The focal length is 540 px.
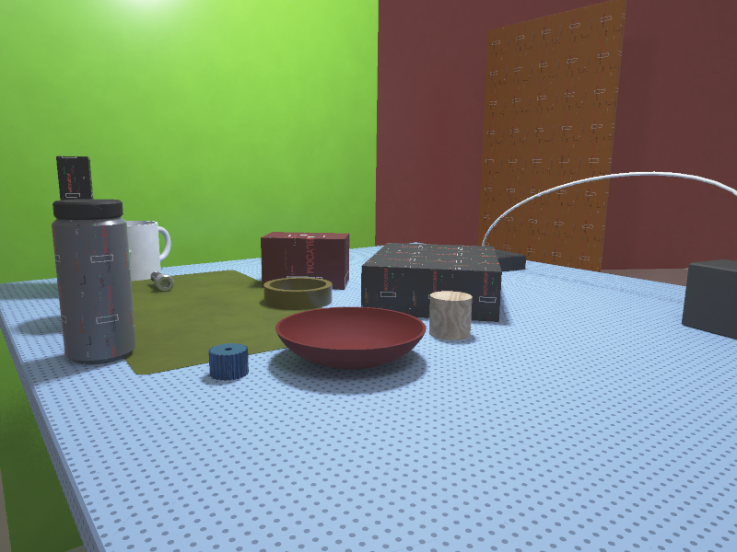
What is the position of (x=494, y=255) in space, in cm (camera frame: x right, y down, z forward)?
(17.5, -2.9, 75.4)

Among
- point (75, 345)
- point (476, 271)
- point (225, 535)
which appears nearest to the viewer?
point (225, 535)

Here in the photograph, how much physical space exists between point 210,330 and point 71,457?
0.268 metres

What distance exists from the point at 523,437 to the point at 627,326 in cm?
33.8

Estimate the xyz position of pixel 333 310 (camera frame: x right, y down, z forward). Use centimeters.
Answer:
(-3.8, 3.7, 57.6)

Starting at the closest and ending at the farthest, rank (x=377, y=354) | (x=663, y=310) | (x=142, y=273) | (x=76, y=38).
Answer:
(x=377, y=354), (x=663, y=310), (x=142, y=273), (x=76, y=38)

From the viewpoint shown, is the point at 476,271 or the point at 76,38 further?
the point at 76,38

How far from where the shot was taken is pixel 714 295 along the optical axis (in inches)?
23.82

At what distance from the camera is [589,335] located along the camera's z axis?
0.600 meters

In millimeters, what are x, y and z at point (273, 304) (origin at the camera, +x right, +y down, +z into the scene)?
(-123, 37, 700)

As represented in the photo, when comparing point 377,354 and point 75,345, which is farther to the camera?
point 75,345

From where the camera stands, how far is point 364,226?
146.5cm

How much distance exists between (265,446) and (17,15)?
0.966 m

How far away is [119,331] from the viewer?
0.496 metres

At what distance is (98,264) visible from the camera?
474 mm

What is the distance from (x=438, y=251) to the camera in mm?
782

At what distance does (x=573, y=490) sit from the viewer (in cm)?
30.8

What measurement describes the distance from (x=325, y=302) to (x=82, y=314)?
0.305 meters

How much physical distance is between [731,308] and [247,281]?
64.5cm

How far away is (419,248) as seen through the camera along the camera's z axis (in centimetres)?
80.7

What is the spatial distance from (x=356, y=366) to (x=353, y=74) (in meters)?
1.074

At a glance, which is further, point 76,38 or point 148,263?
point 76,38

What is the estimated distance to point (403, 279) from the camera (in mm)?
658
